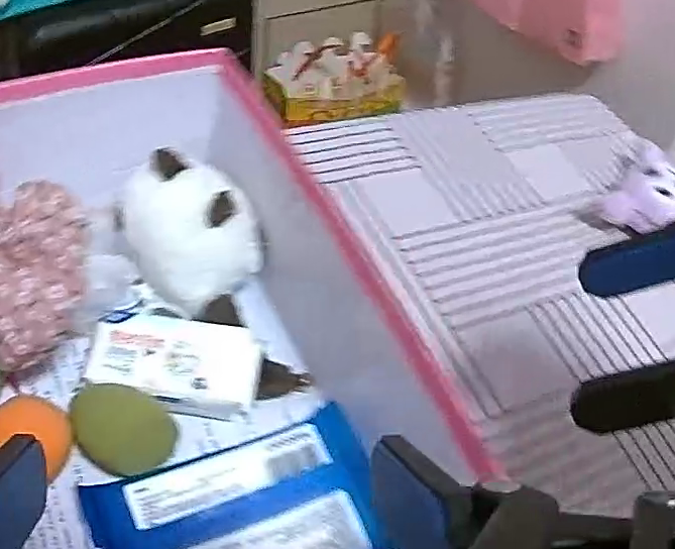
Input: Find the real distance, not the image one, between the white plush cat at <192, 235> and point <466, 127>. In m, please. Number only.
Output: 0.274
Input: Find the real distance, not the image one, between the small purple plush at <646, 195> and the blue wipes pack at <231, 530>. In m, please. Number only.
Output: 0.351
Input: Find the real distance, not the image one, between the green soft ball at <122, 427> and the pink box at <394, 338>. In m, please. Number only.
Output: 0.124
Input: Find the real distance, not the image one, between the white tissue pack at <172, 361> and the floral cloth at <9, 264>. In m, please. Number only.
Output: 0.088
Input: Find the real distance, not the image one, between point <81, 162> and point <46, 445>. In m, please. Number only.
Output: 0.165
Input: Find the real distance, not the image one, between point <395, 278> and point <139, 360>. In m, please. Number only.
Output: 0.163
